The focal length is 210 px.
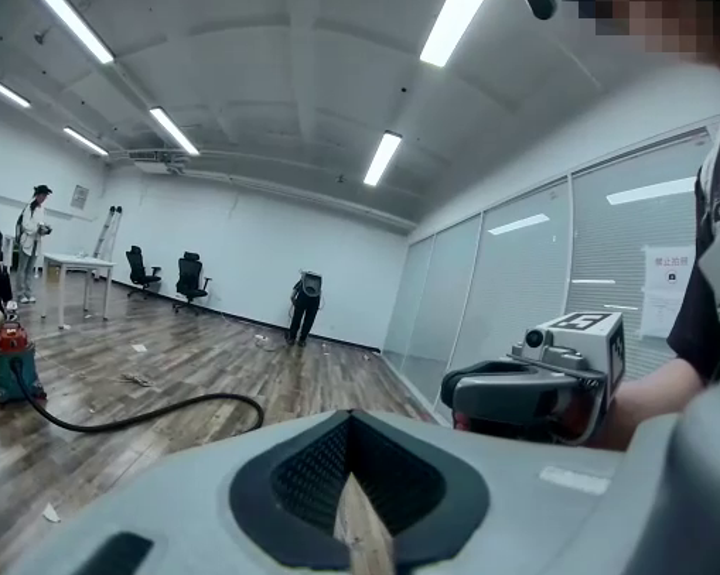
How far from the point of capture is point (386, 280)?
14.548ft

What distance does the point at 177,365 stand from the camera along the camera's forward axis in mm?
1565

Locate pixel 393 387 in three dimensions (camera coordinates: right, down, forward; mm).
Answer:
(472, 1344, 2687)

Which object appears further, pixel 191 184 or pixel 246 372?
pixel 191 184

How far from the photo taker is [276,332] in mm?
3815

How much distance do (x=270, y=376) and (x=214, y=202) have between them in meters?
3.935

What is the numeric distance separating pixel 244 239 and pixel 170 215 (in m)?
1.922

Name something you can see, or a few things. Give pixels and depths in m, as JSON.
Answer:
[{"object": "hose", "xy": [154, 414], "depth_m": 0.890}]

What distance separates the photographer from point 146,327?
205.3 centimetres

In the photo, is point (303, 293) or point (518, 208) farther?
point (303, 293)

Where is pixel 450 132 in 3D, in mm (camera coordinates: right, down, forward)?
(1287, -2213, 2626)

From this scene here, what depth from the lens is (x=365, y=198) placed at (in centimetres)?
413.2

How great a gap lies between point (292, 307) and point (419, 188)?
3.408 meters

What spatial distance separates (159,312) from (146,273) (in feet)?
5.776

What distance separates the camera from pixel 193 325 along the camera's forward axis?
2.745 m

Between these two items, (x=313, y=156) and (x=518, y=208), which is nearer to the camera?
(x=518, y=208)

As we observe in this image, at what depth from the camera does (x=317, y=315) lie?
13.799 feet

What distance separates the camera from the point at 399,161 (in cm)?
359.4
